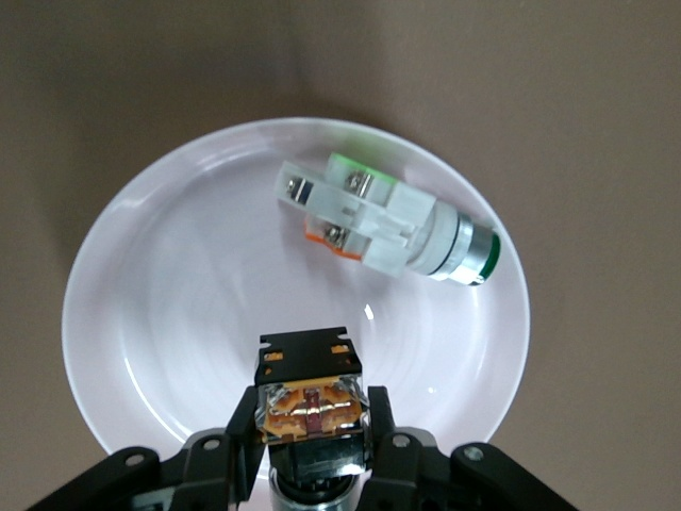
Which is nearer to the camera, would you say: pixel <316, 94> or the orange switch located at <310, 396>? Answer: orange switch located at <310, 396>
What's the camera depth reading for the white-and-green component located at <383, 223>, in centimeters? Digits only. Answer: 13.3
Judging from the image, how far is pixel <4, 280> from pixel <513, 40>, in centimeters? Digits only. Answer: 21.9
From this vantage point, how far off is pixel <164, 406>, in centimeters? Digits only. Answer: 18.2
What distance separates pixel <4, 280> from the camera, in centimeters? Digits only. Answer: 16.3
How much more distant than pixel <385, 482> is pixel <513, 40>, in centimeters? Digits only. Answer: 6.3
